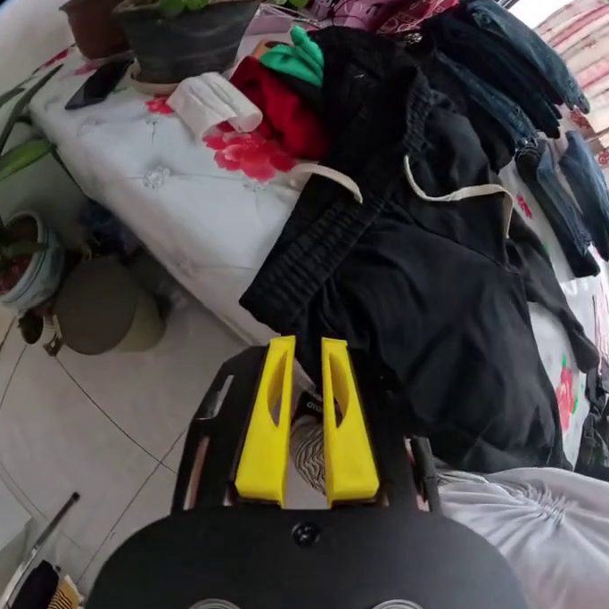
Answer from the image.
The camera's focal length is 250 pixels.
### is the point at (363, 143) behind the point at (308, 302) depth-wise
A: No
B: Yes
B

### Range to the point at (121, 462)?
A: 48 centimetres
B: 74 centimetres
B

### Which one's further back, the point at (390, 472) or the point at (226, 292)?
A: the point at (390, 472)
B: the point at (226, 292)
B

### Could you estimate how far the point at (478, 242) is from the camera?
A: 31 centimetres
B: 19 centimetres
A

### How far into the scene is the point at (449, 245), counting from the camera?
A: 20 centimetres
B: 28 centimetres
B

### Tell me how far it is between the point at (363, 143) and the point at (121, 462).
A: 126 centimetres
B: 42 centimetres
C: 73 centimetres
A

